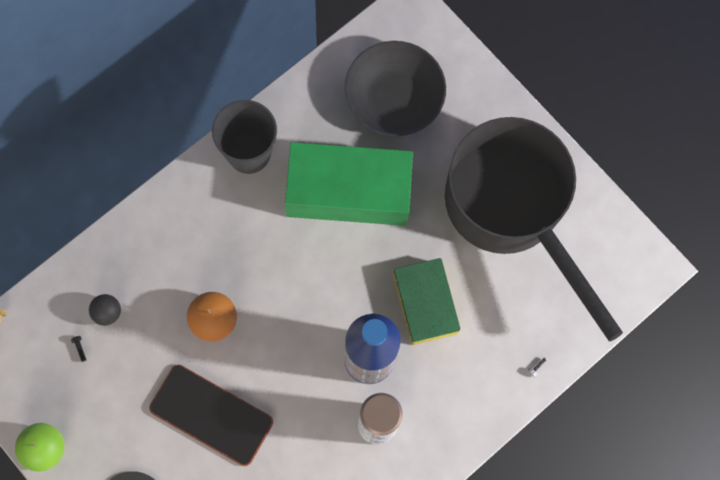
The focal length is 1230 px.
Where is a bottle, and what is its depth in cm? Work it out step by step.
Position in the image: (371, 348)
Edge pixels: (345, 340), (396, 357)
Apparent size = √((396 − 345)² + (357 − 340)²) = 54 px
Real size ≈ 6.5 cm
Distance from the camera = focal length × real size / apparent size = 1230 × 6.5 / 54 = 148.1 cm
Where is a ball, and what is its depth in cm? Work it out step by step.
Position in the image: (104, 310)
Edge pixels: (88, 309), (120, 309)
Apparent size = 120 − 88 = 32 px
Real size ≈ 4.1 cm
Distance from the camera = focal length × real size / apparent size = 1230 × 4.1 / 32 = 157.6 cm
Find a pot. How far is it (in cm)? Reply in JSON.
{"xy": [518, 198], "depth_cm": 172.9}
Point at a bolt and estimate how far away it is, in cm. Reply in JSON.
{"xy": [79, 347], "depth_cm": 165.6}
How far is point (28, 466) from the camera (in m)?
1.58
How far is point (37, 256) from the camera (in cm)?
240.0
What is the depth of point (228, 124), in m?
1.69
